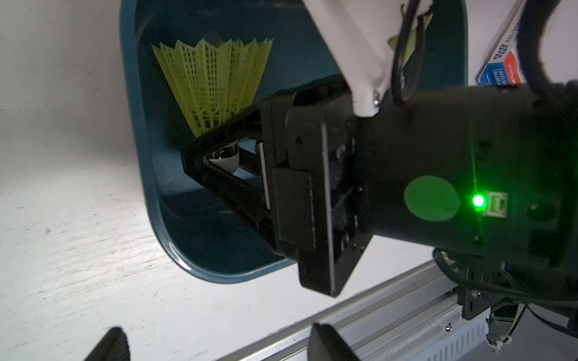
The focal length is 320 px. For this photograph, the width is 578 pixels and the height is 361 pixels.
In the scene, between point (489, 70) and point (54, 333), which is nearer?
point (54, 333)

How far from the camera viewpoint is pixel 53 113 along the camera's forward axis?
0.155 metres

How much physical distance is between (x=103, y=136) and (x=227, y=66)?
0.273 feet

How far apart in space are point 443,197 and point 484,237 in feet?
0.049

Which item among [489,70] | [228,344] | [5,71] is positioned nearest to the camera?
[5,71]

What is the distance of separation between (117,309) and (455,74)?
285 mm

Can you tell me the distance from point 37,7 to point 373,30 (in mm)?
166

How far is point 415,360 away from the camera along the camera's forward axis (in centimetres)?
40.0

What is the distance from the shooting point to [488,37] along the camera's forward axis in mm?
399

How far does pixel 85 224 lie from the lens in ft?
0.571

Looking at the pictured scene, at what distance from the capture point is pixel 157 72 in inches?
7.22

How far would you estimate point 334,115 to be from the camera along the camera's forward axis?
0.113 m

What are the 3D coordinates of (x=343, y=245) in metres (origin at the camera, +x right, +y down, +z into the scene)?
(0.018, 0.022, 0.126)

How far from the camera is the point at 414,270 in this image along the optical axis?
0.381 meters

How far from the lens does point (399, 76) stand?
0.118 m

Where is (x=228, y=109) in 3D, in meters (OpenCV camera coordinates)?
(-0.035, -0.038, 0.177)

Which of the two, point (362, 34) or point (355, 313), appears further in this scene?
point (355, 313)

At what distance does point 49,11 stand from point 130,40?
75 millimetres

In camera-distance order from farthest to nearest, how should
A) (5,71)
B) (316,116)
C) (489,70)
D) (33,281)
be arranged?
(489,70) → (33,281) → (5,71) → (316,116)

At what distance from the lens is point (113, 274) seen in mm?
189

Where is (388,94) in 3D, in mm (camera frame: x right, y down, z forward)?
(35, -30, 125)

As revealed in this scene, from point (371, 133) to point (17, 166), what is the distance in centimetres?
17.7

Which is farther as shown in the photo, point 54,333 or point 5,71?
point 54,333
